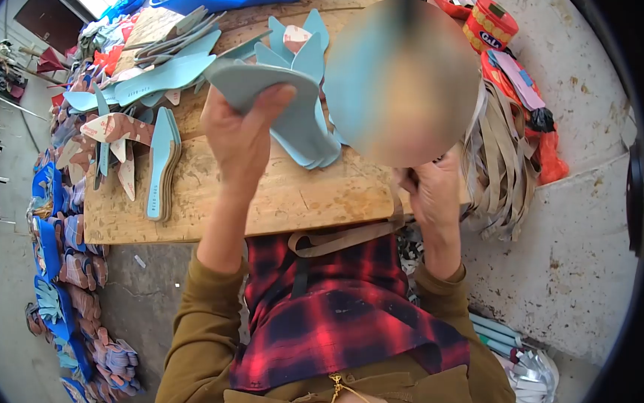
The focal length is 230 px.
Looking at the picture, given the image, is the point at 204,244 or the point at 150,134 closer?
the point at 204,244

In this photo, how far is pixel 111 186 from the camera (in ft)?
1.477

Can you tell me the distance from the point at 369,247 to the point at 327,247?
0.310ft

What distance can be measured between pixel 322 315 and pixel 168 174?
1.438 feet

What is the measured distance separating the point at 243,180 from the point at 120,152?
1.400 feet

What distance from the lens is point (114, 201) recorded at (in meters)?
0.444

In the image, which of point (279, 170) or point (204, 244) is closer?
point (204, 244)

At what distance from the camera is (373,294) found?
0.281 metres

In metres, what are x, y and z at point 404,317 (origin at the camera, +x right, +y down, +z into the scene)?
(0.103, 0.137, 0.237)

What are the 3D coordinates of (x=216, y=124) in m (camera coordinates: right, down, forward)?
(-0.085, -0.064, 0.166)

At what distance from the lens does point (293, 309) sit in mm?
255

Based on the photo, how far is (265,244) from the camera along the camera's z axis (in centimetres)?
48.2

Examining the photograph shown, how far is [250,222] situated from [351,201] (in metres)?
0.197

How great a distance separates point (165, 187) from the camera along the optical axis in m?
0.420

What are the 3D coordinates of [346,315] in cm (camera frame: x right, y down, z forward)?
(2.9, 12.1, 22.2)

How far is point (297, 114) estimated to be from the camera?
8.85 inches

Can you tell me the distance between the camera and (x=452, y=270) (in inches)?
10.31

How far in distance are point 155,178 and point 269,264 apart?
0.325 metres

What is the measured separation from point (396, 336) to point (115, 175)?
74.7 centimetres

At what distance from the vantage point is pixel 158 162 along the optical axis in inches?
16.38
